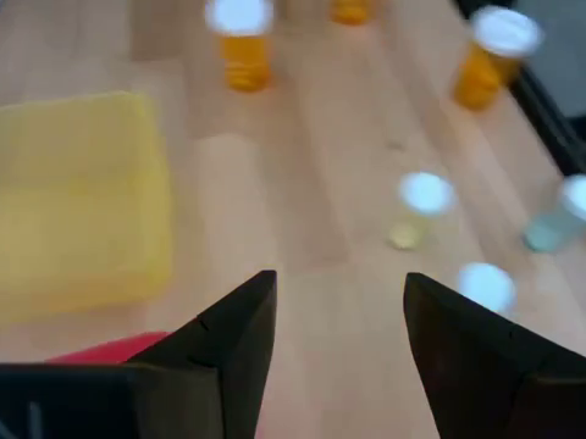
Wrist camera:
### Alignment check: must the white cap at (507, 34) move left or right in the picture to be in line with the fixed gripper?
left

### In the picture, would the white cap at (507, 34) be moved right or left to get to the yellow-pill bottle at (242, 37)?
left

